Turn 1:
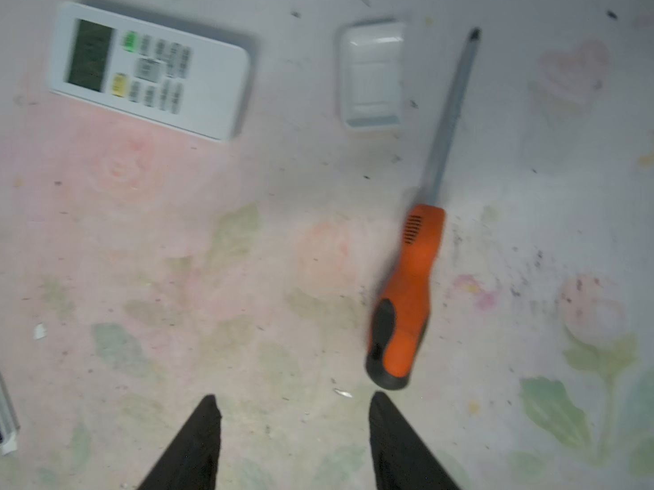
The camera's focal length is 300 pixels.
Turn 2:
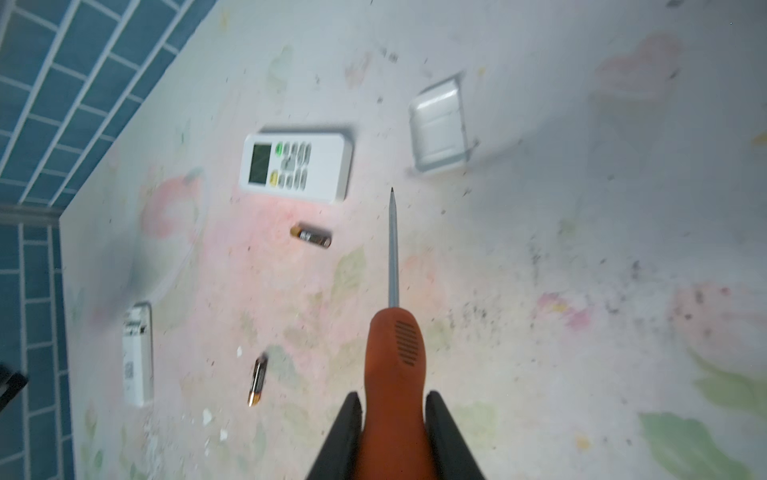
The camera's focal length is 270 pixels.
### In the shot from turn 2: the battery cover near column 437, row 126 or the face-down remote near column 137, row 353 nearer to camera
battery cover

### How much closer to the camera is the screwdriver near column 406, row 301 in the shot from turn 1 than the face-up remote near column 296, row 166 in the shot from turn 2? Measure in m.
0.076

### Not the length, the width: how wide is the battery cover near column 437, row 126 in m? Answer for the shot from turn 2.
0.040

